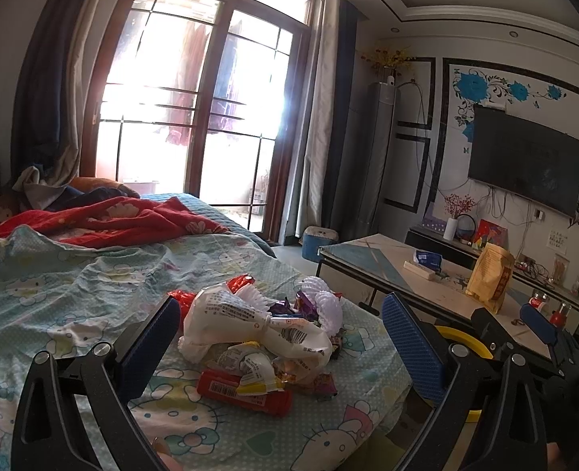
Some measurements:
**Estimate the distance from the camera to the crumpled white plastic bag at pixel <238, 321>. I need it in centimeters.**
23.8 centimeters

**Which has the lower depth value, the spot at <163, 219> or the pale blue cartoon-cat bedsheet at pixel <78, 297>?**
the pale blue cartoon-cat bedsheet at pixel <78, 297>

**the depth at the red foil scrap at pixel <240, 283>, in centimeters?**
35.7 centimeters

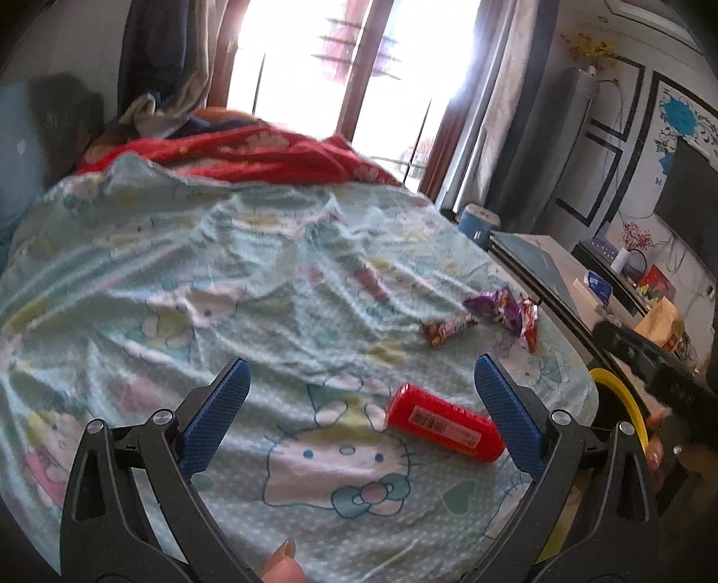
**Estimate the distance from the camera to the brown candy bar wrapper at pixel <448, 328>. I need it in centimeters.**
25.8 centimeters

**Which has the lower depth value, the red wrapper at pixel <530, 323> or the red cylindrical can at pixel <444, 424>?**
the red cylindrical can

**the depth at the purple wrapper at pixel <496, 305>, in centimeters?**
29.4 centimeters

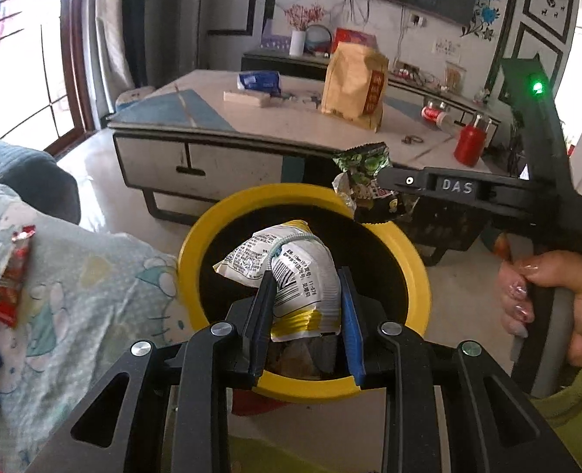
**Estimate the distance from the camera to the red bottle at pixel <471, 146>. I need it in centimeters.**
65.0 centimeters

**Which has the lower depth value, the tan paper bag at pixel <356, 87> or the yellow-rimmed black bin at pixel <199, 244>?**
the yellow-rimmed black bin

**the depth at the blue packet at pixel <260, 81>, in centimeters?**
83.9 centimeters

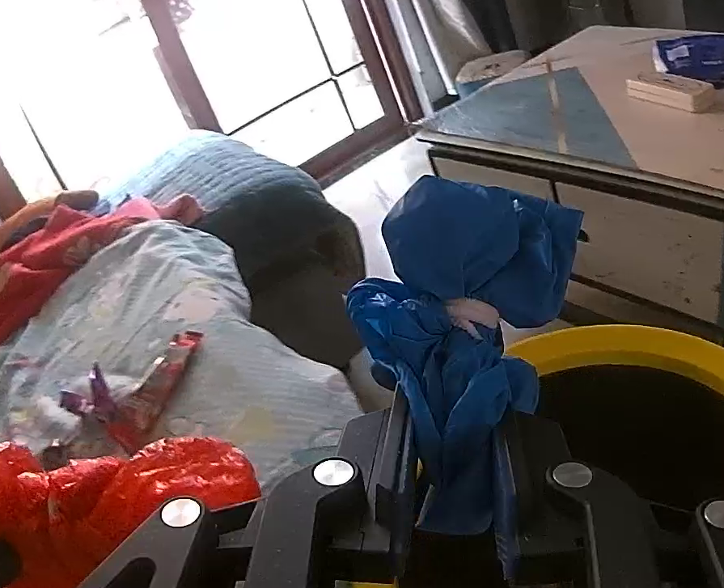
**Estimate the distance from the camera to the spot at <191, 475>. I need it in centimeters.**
15.5 centimeters

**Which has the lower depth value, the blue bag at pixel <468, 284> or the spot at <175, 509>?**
the spot at <175, 509>

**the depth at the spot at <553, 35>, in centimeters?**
190.8 centimeters

